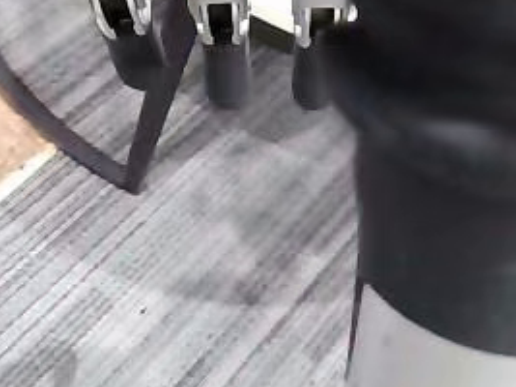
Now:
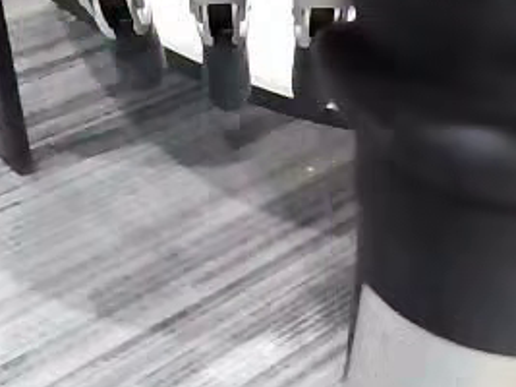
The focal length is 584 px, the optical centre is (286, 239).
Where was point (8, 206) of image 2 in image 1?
[135, 227]
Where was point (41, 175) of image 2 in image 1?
[153, 189]
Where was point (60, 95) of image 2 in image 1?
[139, 105]
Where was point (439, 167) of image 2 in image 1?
on the gripper
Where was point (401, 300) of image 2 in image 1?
on the gripper
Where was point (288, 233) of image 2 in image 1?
hidden
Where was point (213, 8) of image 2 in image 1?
on the gripper
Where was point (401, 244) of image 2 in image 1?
on the gripper
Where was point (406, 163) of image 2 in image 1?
on the gripper
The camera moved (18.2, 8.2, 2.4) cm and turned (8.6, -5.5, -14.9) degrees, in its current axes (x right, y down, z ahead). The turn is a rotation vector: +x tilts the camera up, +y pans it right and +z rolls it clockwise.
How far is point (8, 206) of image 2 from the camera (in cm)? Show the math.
Match in image 1: (135, 227)
Lens distortion: small
With the camera's turn undone = (135, 227) rotated by (-8.6, 5.5, 14.9) degrees = (189, 283)
Disparity in x = 189 − 8 = 181 px
Pixels from centre = 189 − 286 = -97 px
Depth = (focal length × move right − pixels from centre × move ahead) ÷ disparity = (584 × 18.2 − (-97) × 2.4) ÷ 181 = (10628.8 − (-232.8)) ÷ 181 = 10861.6 ÷ 181 = 60.0 cm
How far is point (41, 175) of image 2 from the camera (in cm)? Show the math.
Match in image 1: (153, 189)
Lens distortion: small
With the camera's turn undone = (153, 189) rotated by (-8.6, 5.5, 14.9) degrees = (217, 251)
Disparity in x = 217 − 41 = 176 px
Pixels from centre = 217 − 286 = -69 px
Depth = (focal length × move right − pixels from centre × move ahead) ÷ disparity = (584 × 18.2 − (-69) × 2.4) ÷ 176 = (10628.8 − (-165.6)) ÷ 176 = 10794.4 ÷ 176 = 61.3 cm
